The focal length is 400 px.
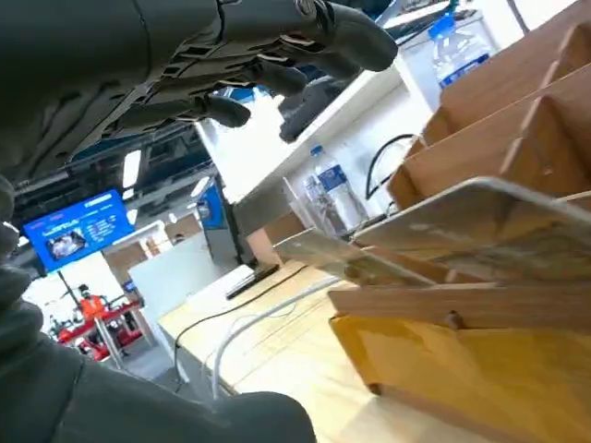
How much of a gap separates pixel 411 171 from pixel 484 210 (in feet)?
0.637

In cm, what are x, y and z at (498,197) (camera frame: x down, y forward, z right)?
(-0.4, 6.6, 3.4)

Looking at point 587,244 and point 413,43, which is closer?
point 587,244

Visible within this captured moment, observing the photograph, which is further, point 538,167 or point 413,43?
point 413,43

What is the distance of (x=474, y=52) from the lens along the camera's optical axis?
0.457 m

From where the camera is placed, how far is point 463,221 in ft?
0.261

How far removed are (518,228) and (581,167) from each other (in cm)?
13.0

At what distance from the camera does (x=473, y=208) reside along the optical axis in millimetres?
73

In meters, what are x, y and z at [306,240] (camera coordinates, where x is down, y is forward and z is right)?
(0.007, 0.152, 0.004)

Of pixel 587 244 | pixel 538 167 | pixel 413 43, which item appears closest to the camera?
pixel 587 244

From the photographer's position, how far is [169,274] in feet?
5.182

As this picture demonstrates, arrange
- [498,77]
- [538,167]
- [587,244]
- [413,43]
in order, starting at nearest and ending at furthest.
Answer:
[587,244] < [538,167] < [498,77] < [413,43]

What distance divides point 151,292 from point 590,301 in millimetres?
1602

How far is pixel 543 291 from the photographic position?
105mm

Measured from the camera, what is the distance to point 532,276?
103 mm

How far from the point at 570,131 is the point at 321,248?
0.122 m

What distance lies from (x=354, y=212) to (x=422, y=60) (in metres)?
0.468

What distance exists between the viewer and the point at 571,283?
97 mm

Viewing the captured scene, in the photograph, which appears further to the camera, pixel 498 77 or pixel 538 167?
pixel 498 77

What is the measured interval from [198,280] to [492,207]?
161.1cm

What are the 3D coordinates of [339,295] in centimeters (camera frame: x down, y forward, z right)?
(4.1, 21.6, 2.4)

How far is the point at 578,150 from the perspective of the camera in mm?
171

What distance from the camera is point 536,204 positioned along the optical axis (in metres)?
0.065
